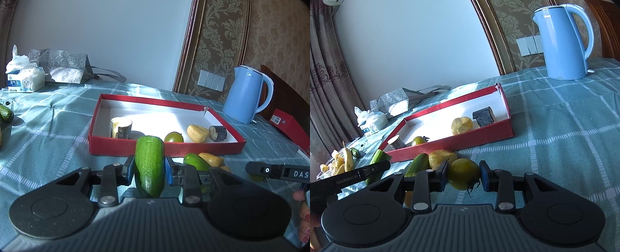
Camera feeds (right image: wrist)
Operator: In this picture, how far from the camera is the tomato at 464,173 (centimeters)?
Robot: 11.9
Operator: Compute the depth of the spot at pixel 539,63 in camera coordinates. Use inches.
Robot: 23.0
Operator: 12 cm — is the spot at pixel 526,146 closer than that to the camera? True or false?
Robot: False
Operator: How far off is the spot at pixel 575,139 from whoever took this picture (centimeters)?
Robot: 16.0
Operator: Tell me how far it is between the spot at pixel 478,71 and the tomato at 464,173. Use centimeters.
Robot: 71.7
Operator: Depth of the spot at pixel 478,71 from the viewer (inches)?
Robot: 29.2
